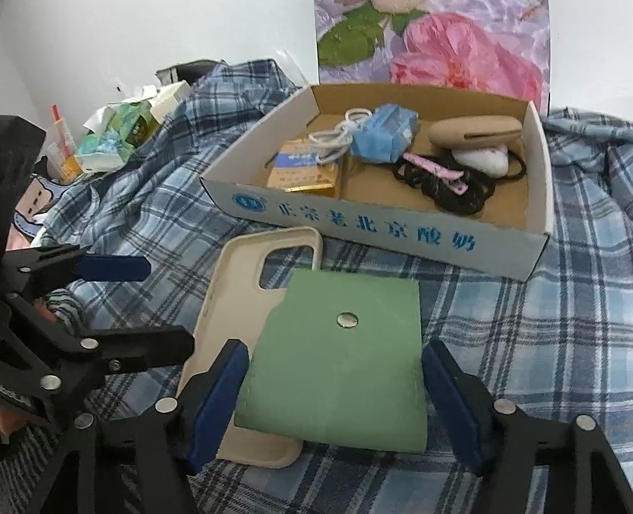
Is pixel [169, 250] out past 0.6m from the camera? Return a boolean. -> false
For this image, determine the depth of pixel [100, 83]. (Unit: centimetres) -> 81.8
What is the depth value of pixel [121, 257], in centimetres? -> 18.4
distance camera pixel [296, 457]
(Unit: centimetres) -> 11.2
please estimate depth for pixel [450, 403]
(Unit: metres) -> 0.078
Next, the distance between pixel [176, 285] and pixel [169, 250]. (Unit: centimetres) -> 6.1
